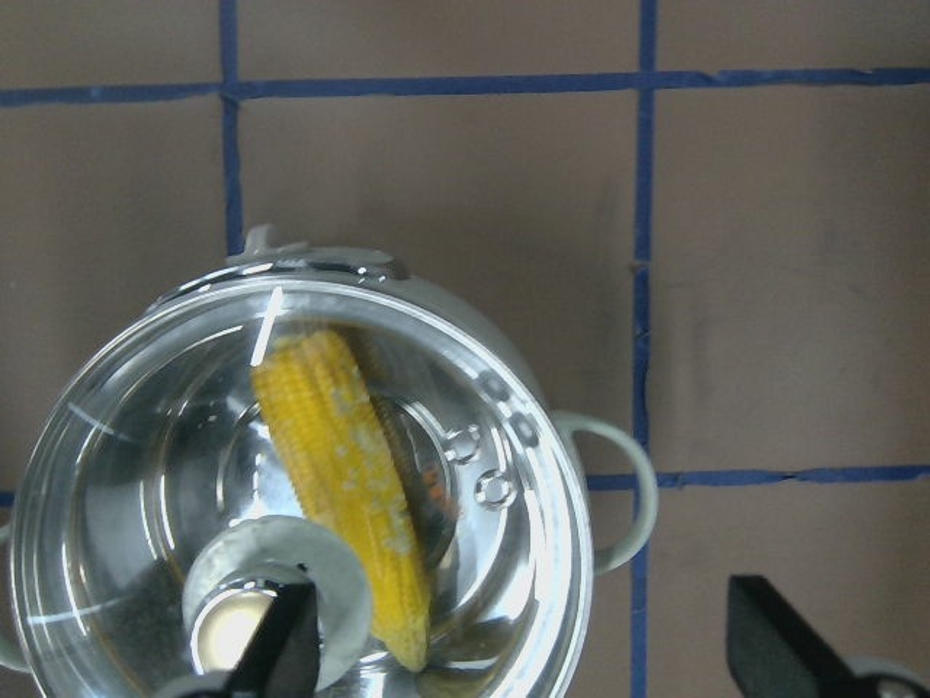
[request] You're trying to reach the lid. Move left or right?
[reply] For the lid, it's left.
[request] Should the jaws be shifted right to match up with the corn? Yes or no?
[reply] No
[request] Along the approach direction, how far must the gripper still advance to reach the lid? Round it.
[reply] Close to 17 cm.
